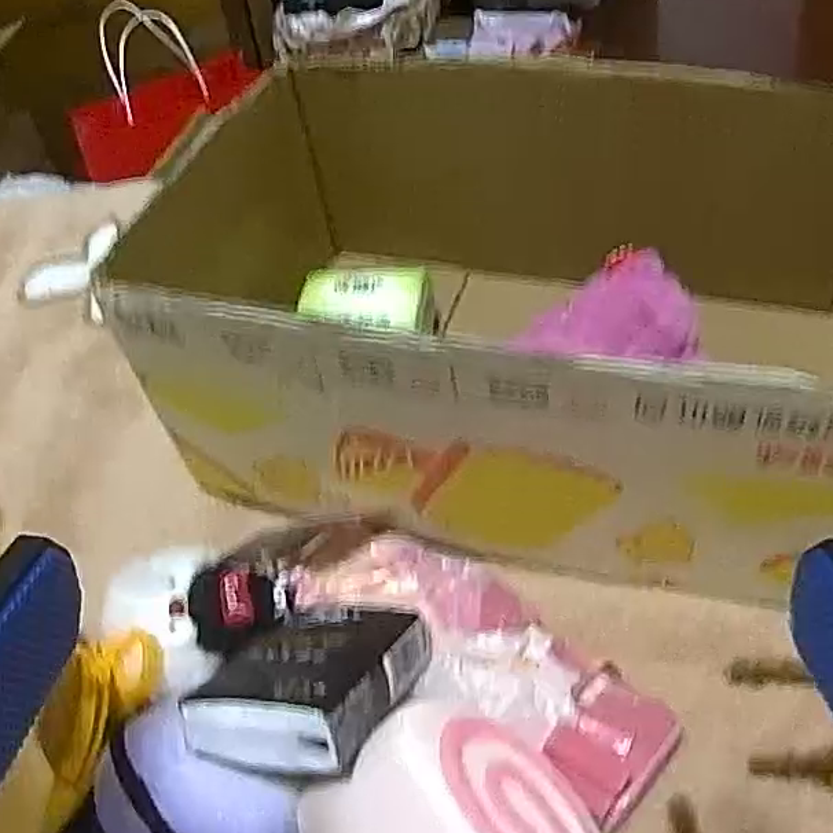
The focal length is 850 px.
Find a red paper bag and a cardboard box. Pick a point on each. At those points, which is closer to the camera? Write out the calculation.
Red paper bag: at (123, 129), depth ≈ 88.3 cm
Cardboard box: at (505, 179), depth ≈ 34.4 cm
Depths: 34.4 < 88.3
Closer to the camera: cardboard box
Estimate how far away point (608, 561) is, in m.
0.260
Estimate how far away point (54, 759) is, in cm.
20.2
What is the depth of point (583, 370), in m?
0.198
